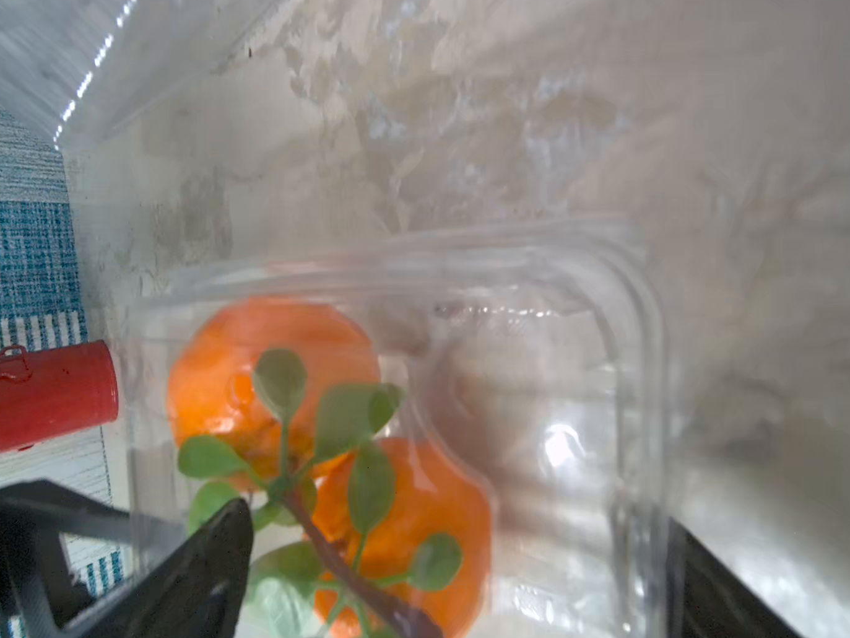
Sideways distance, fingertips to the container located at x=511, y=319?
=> Right: 2.2 cm.
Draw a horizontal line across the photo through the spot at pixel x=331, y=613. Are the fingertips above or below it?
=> Above.
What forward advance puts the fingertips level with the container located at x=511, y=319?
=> Approx. 5.4 cm.
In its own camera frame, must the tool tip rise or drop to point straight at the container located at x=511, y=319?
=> Up.
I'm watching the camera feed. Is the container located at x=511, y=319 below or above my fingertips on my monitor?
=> Above.
